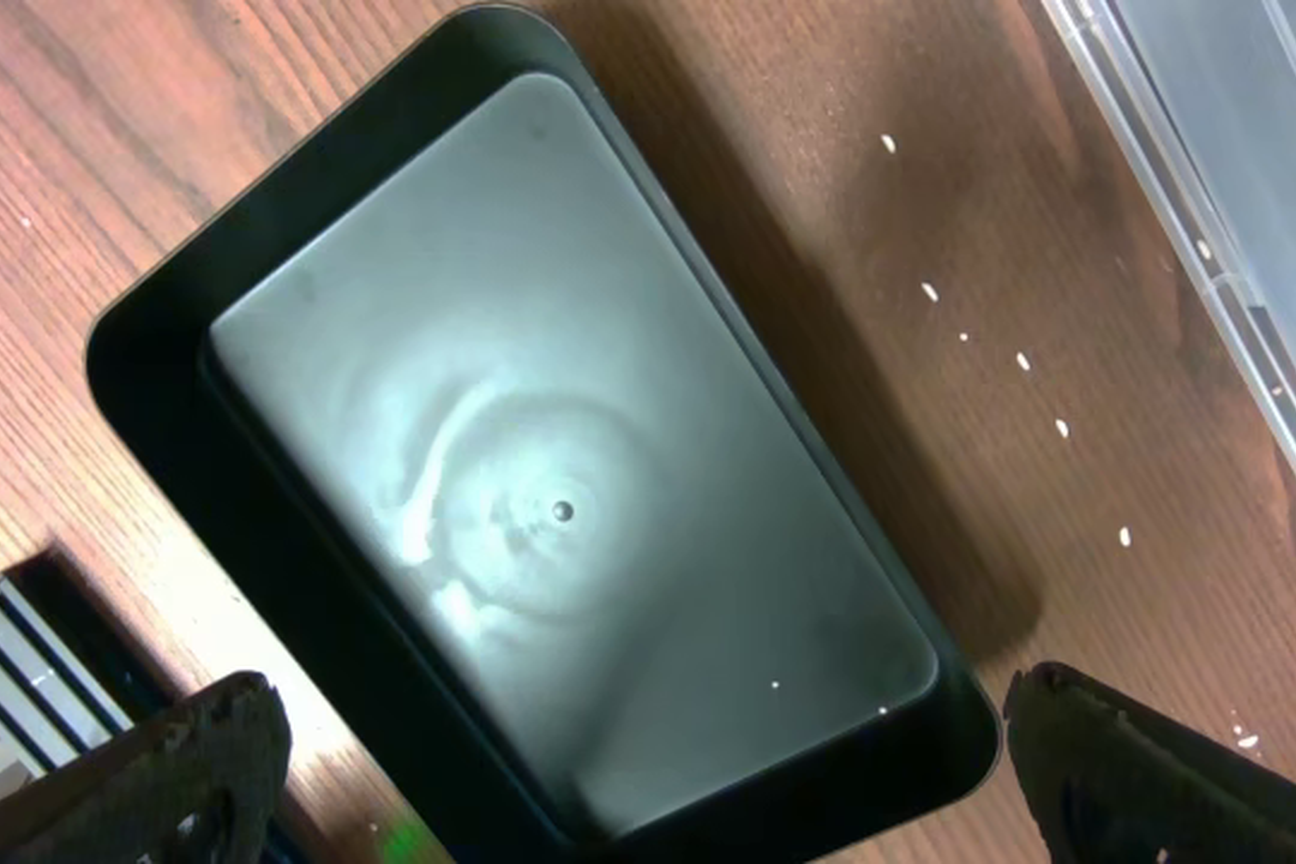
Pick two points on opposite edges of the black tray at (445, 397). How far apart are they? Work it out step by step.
True size: about 18.6 cm
Edge pixels: (304, 664), (771, 365)
Size in the image = sqrt((771 - 304)^2 + (664 - 365)^2) = 555 px
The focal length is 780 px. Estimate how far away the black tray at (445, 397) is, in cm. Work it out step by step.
Distance = focal length * true size / size in the image = 780 * 18.6 / 555 = 26.1 cm
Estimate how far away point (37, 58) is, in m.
0.263
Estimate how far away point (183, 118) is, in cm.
26.1
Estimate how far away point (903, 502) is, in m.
0.260
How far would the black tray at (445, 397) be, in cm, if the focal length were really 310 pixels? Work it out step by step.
Distance = focal length * true size / size in the image = 310 * 18.6 / 555 = 10.4 cm
